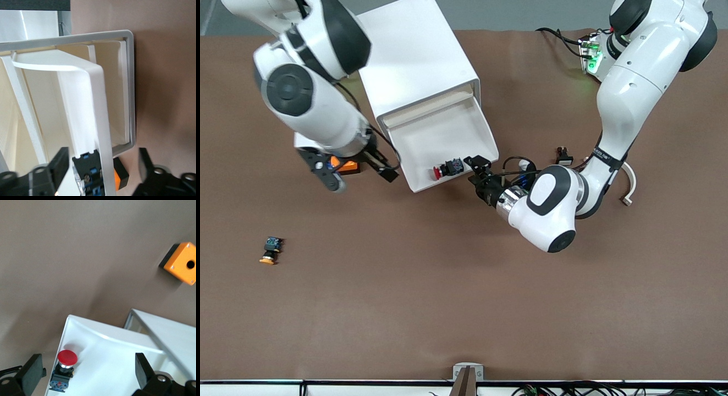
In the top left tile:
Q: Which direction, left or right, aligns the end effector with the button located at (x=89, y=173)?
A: Left.
